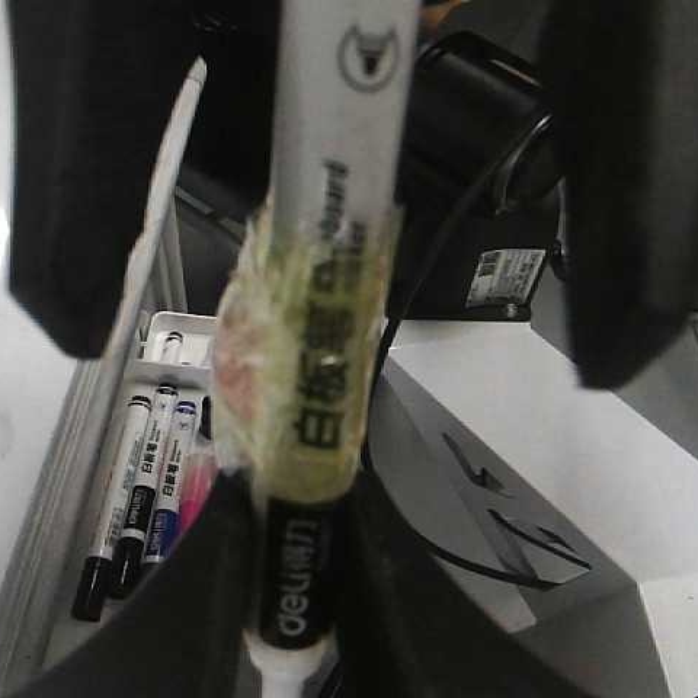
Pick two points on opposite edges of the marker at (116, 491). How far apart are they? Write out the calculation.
True size ≈ 14.0 cm
Endpoints: (83, 620), (141, 396)
Apparent size = √((141 − 83)² + (620 − 396)²) = 231 px
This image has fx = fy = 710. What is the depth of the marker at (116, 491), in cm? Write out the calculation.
Distance from the camera = focal length × true size / apparent size = 710 × 14.0 / 231 = 43.0 cm
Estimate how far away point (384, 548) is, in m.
0.087
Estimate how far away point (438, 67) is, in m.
0.397
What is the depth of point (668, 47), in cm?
7.8
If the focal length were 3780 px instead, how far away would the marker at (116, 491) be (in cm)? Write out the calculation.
Distance from the camera = focal length × true size / apparent size = 3780 × 14.0 / 231 = 229.1 cm
